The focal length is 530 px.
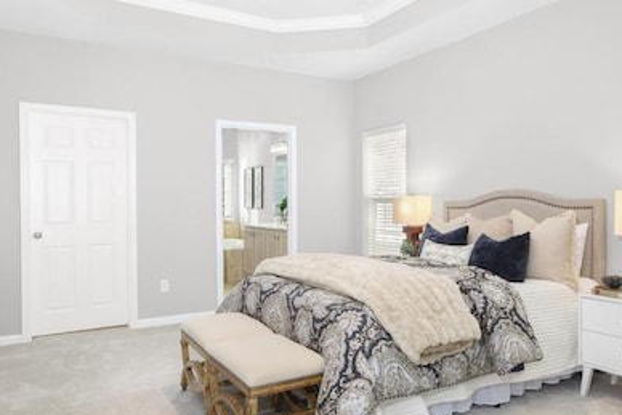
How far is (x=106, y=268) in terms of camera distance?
17.1 feet

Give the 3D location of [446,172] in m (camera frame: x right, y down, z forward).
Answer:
(1.31, -0.34, 4.98)

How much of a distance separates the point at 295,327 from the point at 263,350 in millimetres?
340

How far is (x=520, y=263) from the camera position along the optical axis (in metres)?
3.46

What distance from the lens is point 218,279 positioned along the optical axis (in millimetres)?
5712

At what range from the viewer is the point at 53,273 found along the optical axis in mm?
5000

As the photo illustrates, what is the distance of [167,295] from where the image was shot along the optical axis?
17.9 feet

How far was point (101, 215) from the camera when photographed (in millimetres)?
5199

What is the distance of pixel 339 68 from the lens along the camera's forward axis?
5839 mm

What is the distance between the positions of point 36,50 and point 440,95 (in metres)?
3.68

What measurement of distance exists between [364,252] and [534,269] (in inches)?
112

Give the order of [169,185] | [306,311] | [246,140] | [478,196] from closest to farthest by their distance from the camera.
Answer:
[306,311] → [478,196] → [169,185] → [246,140]

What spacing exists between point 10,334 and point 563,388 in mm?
4440

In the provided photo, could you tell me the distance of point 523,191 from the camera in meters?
4.12

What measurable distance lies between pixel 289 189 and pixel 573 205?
3.28 meters

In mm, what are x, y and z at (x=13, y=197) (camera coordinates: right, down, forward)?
(-2538, -86, 4805)

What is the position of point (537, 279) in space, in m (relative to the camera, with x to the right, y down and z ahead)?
(1.56, 0.49, 3.51)

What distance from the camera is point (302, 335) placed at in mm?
2833

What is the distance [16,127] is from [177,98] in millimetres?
1422

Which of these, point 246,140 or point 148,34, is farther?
point 246,140

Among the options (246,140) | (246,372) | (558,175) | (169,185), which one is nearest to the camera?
(246,372)

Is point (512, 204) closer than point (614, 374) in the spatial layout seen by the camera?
No

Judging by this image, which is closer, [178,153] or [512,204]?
[512,204]
